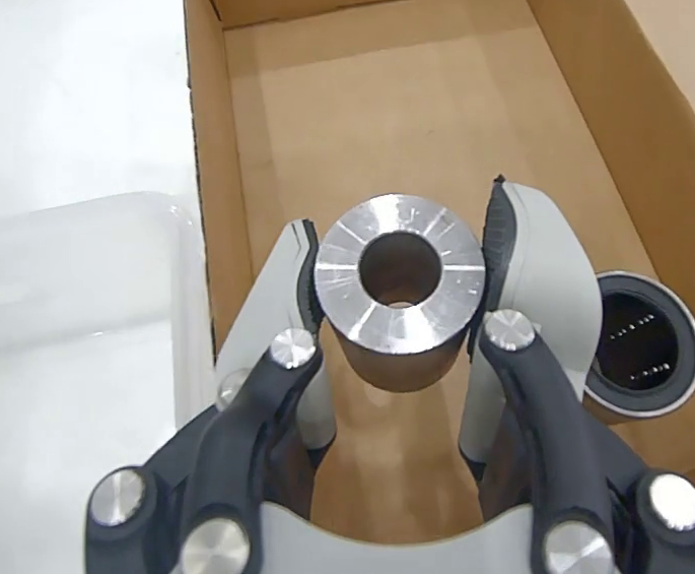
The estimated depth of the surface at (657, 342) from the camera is 165 mm.
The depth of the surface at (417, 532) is 211 mm.
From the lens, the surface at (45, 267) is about 187 mm away.
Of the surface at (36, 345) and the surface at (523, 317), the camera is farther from the surface at (36, 345).
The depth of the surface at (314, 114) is 277 mm.
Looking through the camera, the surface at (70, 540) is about 230 mm away.
